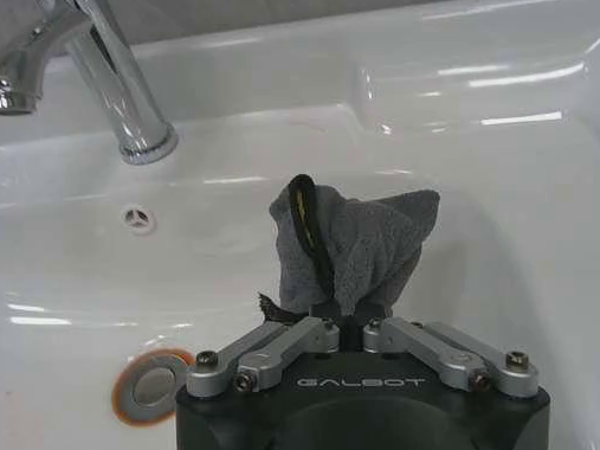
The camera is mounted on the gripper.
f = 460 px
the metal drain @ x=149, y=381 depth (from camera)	37.8 cm.
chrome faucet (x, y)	x=91, y=47
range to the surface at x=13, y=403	38.0 cm.
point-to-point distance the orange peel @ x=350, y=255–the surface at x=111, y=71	Not in this picture.
